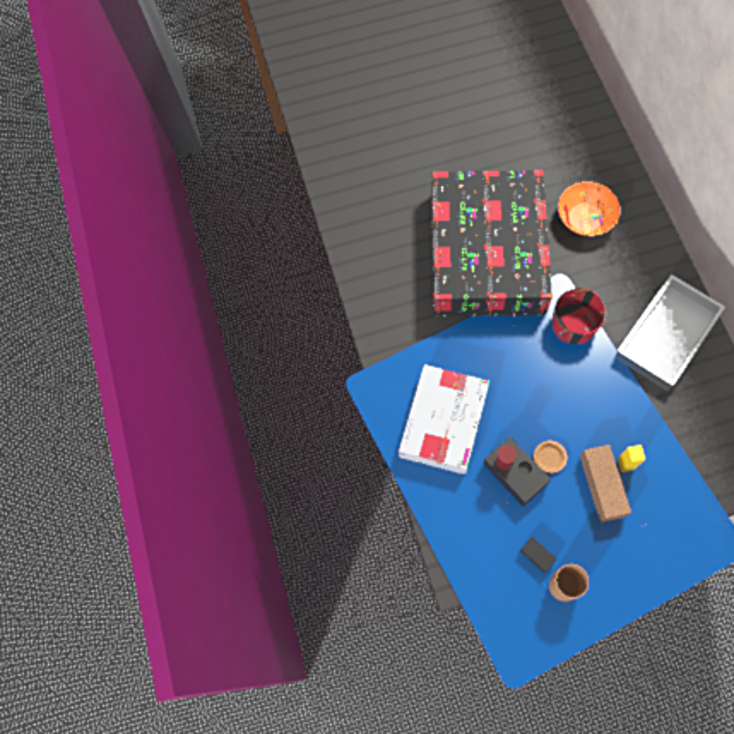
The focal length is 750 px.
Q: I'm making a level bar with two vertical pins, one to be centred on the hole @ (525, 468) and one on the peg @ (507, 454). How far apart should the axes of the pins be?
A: approximately 3.3 cm
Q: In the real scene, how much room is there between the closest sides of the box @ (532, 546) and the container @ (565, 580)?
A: approximately 1.0 cm
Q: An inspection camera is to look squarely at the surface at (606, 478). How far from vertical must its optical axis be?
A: approximately 0°
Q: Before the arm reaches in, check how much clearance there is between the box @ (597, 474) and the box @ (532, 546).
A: approximately 9.5 cm
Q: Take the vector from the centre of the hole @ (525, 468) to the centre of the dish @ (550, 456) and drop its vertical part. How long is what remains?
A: approximately 5.2 cm
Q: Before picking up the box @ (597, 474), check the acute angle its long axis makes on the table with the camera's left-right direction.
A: approximately 79°
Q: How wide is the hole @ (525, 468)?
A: approximately 2.2 cm
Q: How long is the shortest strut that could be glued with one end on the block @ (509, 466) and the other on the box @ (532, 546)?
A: approximately 5.0 cm
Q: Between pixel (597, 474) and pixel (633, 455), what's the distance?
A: approximately 6.3 cm
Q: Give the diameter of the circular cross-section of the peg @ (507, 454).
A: approximately 2.8 cm
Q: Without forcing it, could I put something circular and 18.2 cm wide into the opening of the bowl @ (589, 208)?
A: no
